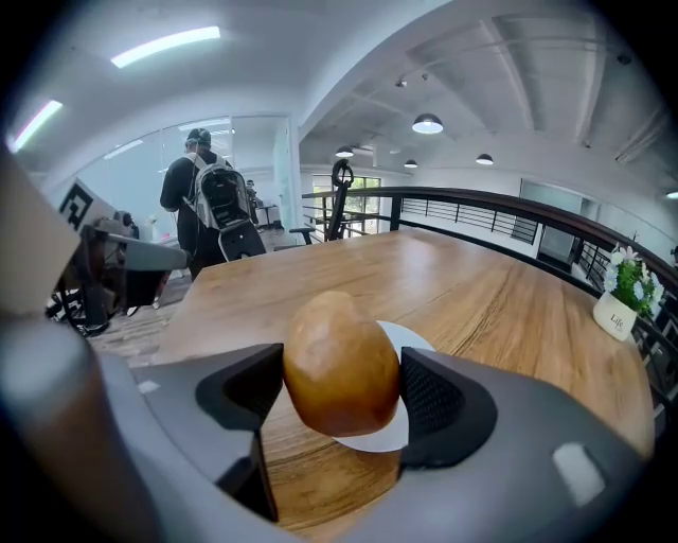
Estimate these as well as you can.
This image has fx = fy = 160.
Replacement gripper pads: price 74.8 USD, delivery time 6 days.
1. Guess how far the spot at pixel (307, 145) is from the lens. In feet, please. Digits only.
12.3
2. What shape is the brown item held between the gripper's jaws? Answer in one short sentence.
It is roughly round.
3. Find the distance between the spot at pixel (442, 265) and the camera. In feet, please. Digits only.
1.3
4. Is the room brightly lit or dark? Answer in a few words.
Brightly lit
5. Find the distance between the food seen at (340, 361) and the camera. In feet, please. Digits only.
0.2
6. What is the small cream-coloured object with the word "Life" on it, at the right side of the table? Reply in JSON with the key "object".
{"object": "flower pot"}
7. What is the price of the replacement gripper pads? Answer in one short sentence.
The replacement gripper pads cost 74.8 USD.
